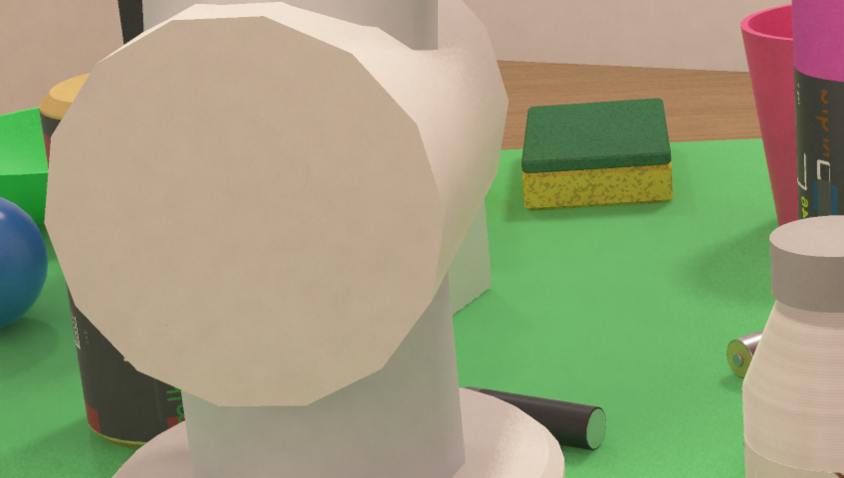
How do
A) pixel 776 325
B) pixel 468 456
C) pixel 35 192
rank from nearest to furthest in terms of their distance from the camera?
pixel 776 325
pixel 468 456
pixel 35 192

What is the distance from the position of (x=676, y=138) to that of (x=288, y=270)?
3494 millimetres

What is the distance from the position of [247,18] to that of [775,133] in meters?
0.392

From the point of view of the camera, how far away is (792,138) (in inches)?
30.91

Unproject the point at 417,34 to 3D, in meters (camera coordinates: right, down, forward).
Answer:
(-0.001, -0.052, 0.485)

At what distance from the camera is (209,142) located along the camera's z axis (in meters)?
0.460

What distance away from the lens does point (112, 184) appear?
0.468 m

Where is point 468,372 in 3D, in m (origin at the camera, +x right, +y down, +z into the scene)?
(0.017, 0.049, 0.694)

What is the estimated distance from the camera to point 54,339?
770 millimetres

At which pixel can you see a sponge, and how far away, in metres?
(596, 154), 0.869 metres

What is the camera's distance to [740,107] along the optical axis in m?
4.110

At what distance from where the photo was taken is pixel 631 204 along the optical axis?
2.865 feet

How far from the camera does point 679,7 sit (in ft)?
14.622

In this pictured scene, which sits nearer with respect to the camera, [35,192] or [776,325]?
[776,325]

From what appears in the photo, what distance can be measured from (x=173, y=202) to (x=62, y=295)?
37.0 cm

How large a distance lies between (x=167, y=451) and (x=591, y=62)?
4.125 m

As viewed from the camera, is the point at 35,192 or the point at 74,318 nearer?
the point at 74,318

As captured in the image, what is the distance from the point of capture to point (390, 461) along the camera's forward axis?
0.506 m
